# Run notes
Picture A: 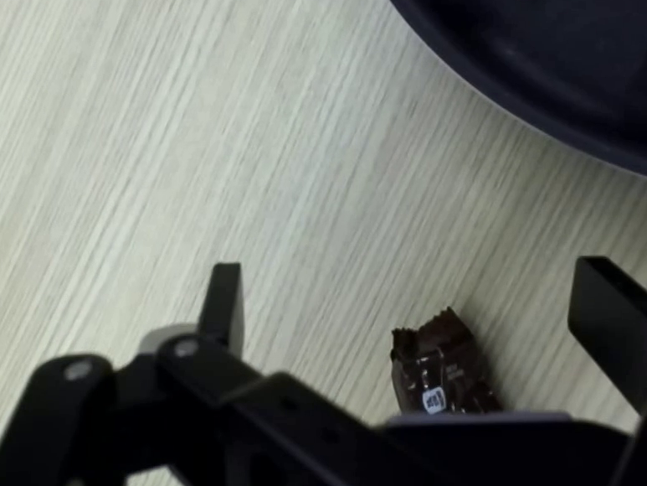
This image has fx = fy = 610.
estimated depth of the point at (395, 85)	240 mm
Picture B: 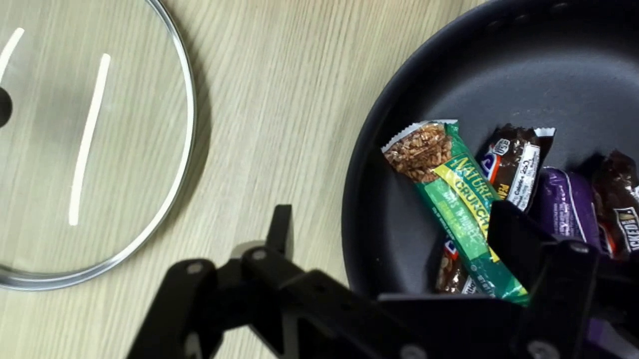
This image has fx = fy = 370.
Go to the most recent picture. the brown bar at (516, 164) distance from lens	234 mm
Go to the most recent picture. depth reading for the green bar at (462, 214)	230 mm
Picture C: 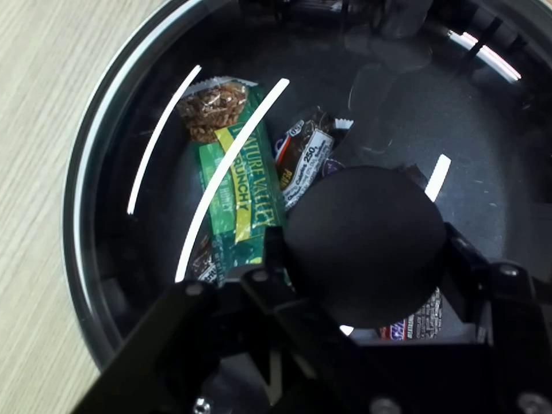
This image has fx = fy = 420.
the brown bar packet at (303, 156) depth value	241 mm
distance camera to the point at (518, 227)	250 mm
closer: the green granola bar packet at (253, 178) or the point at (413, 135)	the green granola bar packet at (253, 178)
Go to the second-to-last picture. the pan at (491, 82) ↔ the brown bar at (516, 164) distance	65 mm
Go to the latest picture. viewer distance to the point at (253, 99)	246 mm
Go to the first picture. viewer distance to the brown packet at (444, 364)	212 mm
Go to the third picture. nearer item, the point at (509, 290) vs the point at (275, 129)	the point at (509, 290)
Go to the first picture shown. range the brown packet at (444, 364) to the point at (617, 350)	76 mm
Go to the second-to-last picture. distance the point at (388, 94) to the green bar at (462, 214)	88 mm
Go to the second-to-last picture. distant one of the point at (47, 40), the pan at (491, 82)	the point at (47, 40)
